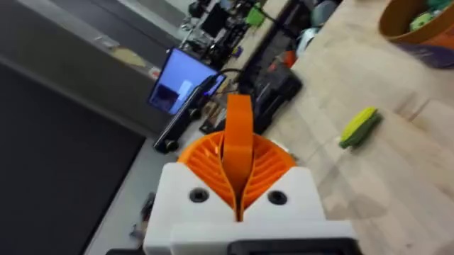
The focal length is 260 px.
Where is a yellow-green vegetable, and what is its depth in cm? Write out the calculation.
Pixel: (360, 125)
Edge pixels: (341, 147), (376, 108)
Size in the image = sqrt((376 - 341)^2 + (147 - 108)^2) = 52 px
True size: about 9.1 cm
Distance from the camera = focal length * true size / size in the image = 260 * 9.1 / 52 = 45.5 cm
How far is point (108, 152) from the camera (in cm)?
299.1
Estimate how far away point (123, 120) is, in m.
3.49
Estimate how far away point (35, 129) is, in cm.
261.5
